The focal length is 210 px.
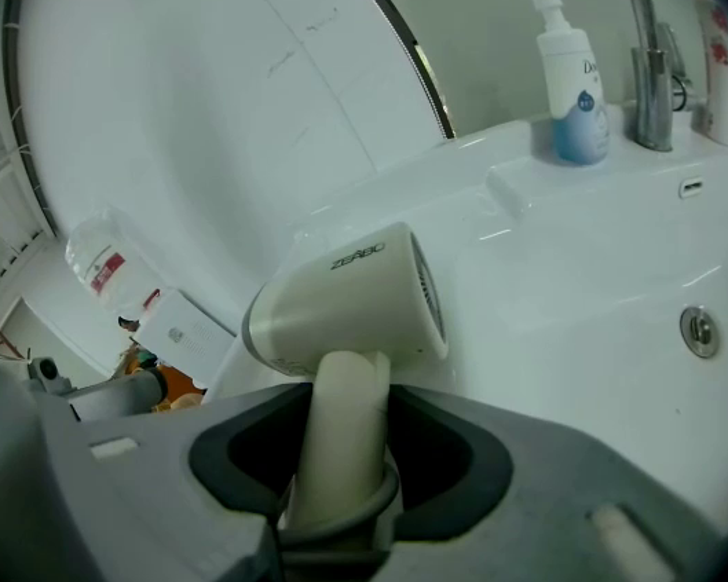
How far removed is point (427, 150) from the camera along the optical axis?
21.3cm

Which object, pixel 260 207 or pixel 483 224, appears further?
pixel 260 207

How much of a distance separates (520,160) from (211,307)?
103.5 centimetres

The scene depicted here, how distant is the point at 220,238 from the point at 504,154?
21.79 inches

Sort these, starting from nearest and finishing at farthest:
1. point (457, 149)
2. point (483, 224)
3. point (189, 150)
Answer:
1. point (483, 224)
2. point (457, 149)
3. point (189, 150)

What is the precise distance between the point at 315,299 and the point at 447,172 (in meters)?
0.21

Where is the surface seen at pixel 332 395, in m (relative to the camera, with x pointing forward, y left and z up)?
(0.080, 0.013, -0.044)

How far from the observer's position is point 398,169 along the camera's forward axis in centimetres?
22.8

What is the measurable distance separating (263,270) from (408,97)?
448 mm

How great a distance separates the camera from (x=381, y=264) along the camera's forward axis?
0.08 meters

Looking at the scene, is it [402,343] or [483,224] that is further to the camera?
[483,224]

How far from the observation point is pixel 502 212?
0.16 m

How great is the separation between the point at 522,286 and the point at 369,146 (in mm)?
229

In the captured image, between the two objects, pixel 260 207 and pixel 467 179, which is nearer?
pixel 467 179

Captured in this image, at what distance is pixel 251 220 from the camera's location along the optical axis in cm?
36.4

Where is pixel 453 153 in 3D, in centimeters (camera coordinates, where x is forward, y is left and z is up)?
(19.6, -10.1, 15.2)

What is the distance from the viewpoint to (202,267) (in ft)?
1.79

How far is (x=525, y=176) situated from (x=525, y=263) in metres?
0.11

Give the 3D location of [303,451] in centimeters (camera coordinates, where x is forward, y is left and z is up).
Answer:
(7.4, 2.5, -6.9)

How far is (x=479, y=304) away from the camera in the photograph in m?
0.13

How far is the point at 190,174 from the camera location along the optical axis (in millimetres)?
302

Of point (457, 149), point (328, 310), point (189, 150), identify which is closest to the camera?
point (328, 310)

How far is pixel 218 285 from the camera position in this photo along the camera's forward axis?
0.60 meters
